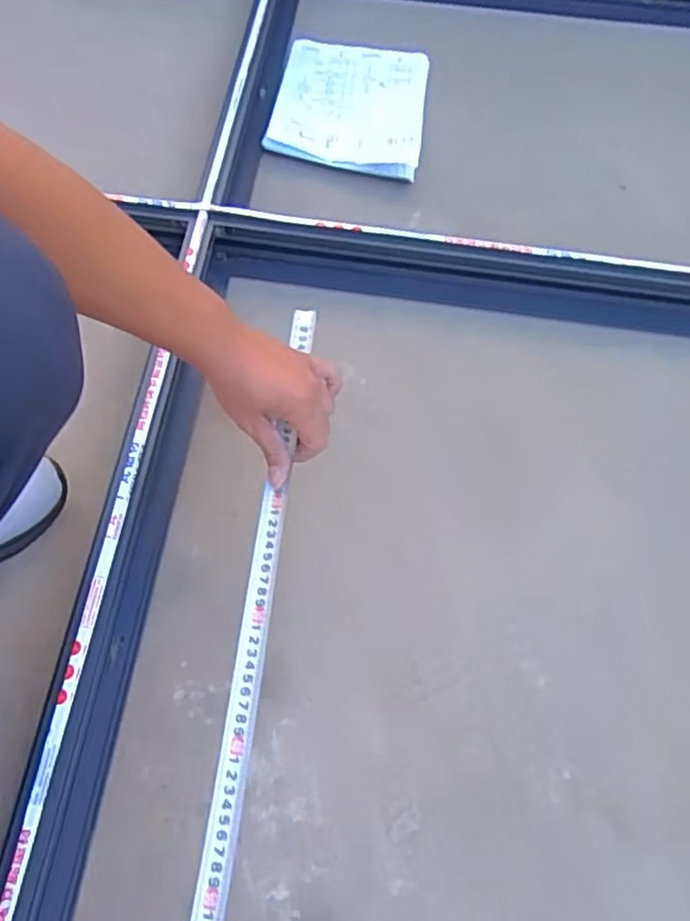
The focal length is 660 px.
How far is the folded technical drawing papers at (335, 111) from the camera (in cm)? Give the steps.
Opposite edges: (277, 94), (423, 121)
Actual size ≈ 21.5 cm
Apparent size = √((423 − 277)² + (121 − 94)²) = 148 px
Distance from the camera = focal length × actual size ÷ apparent size = 660 × 21.5 ÷ 148 = 95.9 cm
